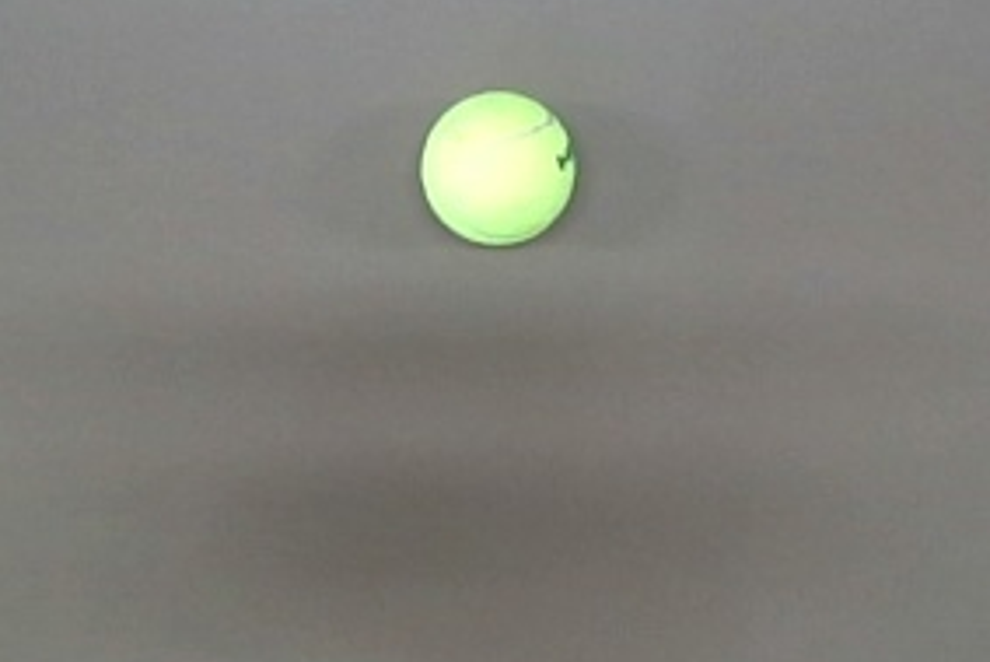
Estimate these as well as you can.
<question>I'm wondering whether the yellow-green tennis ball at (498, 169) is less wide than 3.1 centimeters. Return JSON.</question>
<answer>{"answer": false}</answer>
